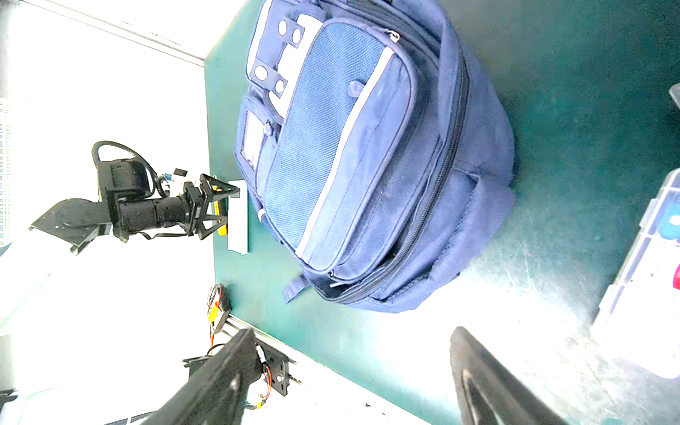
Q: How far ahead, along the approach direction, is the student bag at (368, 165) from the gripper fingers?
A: Around 5.7 in
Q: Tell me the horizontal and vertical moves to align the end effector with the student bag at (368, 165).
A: Right 0.8 in, then up 0.8 in
